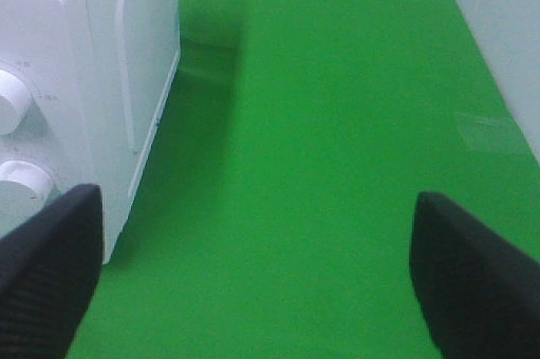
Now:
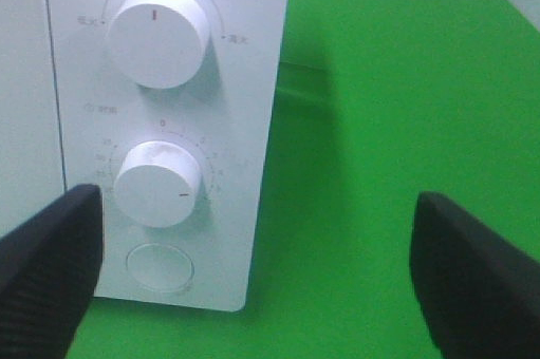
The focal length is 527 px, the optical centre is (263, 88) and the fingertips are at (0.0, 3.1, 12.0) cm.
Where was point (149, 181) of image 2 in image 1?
[7, 190]
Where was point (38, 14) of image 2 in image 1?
out of view
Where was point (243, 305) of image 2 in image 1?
[112, 258]
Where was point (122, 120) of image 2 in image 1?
out of view
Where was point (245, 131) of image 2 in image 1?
[74, 153]
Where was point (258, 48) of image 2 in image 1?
[67, 103]
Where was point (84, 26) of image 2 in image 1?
out of view
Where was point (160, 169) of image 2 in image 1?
[12, 182]
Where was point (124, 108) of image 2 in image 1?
out of view
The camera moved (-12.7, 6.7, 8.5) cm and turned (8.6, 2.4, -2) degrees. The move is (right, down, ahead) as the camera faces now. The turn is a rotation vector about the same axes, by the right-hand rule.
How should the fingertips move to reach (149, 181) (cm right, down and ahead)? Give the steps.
In image 1: (7, 190)
Lens distortion: small
With the camera's turn undone = (7, 190) rotated by (-8.6, -2.4, 2) degrees = (-37, 268)
Shift in x = -37 - 149 = -186 px
Pixels from centre = -37 - 263 = -300 px
Depth = (focal length * move right - pixels from centre * move ahead) / shift = (527 * (-12.7) - (-300) * 8.5) / (-186) = (-6692.9 - (-2550)) / (-186) = -4142.9 / (-186) = 22.3 cm
Right of the camera = (x - centre x) * depth / focal length = (149 - 263) * 22.3 / 527 = -4.8 cm
Down from the camera = (y - centre y) * depth / focal length = (181 - 88) * 22.3 / 527 = 3.9 cm
From the fingertips = (right, down, depth) - fingertips = (-4.8, 3.9, 22.3) - (0.0, 3.1, 12.0) = (-4.8, 0.8, 10.3) cm
Would the fingertips close on that exact spot? no
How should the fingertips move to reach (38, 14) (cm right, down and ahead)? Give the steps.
In image 1: out of view, so can't triangulate
Depth ≈ 21.4 cm
Right of the camera = (x - centre x) * depth / focal length = (38 - 263) * 21.4 / 527 = -9.1 cm
Down from the camera = (y - centre y) * depth / focal length = (14 - 88) * 21.4 / 527 = -3.0 cm
From the fingertips = (right, down, depth) - fingertips = (-9.1, -3.0, 21.4) - (0.0, 3.1, 12.0) = (-9.1, -6.1, 9.4) cm
Would the fingertips close on that exact spot? no
